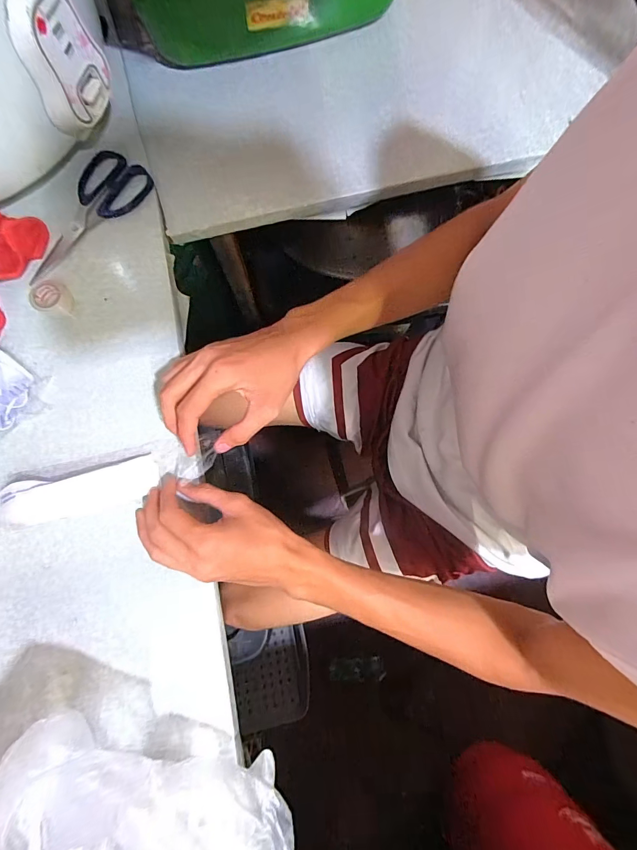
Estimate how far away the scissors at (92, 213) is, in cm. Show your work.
Edges: (30, 286), (146, 170)
Physical size across the view ≈ 19.6 cm
Size in the image = sqrt((146 - 30)^2 + (286 - 170)^2) = 164 px
Focal length ≈ 380 px
Distance = focal length * physical size / size in the image = 380 * 19.6 / 164 = 45.4 cm
